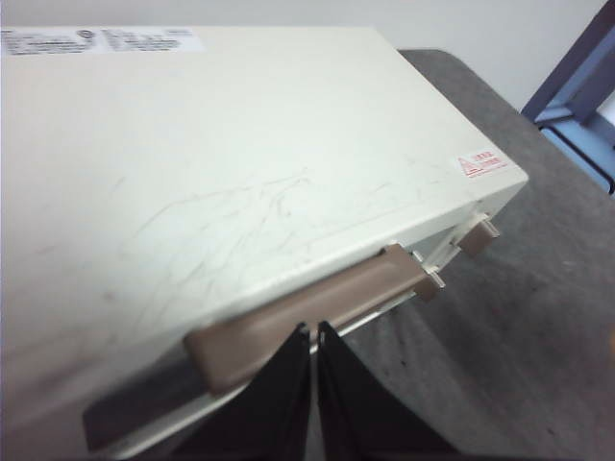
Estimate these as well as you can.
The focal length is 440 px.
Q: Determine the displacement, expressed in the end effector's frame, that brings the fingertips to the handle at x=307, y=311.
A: left by 0.3 cm, down by 3.7 cm and forward by 6.5 cm
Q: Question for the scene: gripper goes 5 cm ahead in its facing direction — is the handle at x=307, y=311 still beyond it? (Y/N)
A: Y
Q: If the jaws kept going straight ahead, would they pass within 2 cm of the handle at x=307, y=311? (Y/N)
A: N
